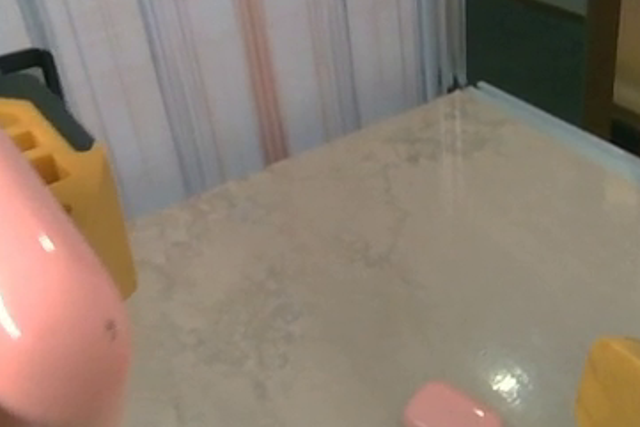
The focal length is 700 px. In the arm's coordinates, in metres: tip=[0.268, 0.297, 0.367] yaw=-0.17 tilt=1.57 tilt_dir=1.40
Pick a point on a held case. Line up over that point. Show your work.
Held case: pixel (9, 300)
Spot straight below the gripper: below the image
Gap right in the image ≈ -0.030 m
Gap up in the image ≈ 0.002 m
Image right, in the arm's axes = (cos(yaw), sin(yaw)) = (cos(-0.17), sin(-0.17)) = (0.986, -0.169)
Image up, in the arm's axes = (-sin(yaw), cos(yaw)) = (0.169, 0.986)
Move = gap right · image right + gap up · image up = -0.030 · (0.986, -0.169) + 0.002 · (0.169, 0.986) = (-0.029, 0.007) m
Goal = tip + move = (0.268, 0.297) + (-0.029, 0.007) = (0.239, 0.304) m
Distance to move = √((-0.029)² + 0.007²) = 0.030 m
Lined up already (within 0.02 m)? 0.030 ≥ 0.02, so no
